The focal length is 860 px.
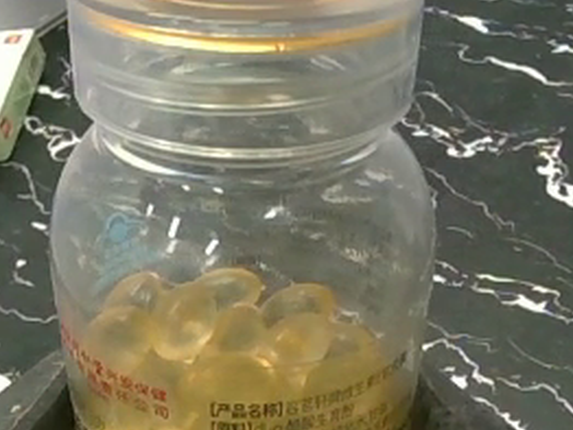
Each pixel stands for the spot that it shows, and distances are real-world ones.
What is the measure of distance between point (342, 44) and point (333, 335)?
3.3 cm

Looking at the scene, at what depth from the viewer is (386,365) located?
4.11 inches

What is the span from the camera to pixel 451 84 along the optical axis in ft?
1.994

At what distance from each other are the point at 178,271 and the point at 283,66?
0.084 feet

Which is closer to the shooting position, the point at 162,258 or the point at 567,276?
the point at 162,258

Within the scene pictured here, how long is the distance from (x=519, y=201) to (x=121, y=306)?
451 mm

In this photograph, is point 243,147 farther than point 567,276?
No

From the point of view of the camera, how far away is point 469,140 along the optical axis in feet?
1.845

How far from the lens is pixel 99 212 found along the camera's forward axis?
0.097 metres

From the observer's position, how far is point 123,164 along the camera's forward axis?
9.5cm

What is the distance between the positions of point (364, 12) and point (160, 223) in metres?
0.031

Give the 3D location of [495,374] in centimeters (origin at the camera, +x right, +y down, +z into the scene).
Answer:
(10.5, 8.0, 43.1)

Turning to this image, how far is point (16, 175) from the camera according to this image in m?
0.584

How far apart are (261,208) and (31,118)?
0.573m

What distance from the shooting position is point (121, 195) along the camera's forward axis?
9.5cm

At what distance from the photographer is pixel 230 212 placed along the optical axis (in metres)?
0.092

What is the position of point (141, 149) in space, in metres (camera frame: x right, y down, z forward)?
(-0.016, -0.007, 0.092)

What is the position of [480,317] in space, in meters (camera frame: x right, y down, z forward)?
(0.103, 0.055, 0.458)

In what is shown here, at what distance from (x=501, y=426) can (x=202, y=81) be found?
0.059 metres

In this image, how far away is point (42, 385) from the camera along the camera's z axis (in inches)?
4.86

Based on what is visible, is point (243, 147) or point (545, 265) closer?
point (243, 147)
